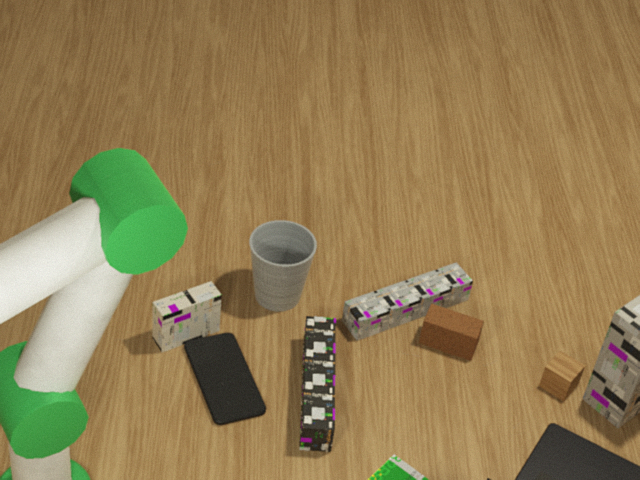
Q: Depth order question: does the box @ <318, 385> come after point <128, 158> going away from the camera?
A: yep
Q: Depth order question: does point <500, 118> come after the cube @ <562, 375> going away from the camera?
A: yep
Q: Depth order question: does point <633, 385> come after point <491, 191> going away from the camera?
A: nope
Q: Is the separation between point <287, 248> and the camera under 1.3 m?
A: nope
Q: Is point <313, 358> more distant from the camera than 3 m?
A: nope
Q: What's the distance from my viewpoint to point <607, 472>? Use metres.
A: Around 1.53 m.
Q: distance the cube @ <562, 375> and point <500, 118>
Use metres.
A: About 0.61 m.
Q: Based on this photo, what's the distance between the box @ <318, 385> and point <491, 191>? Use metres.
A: Around 0.54 m, point to point.
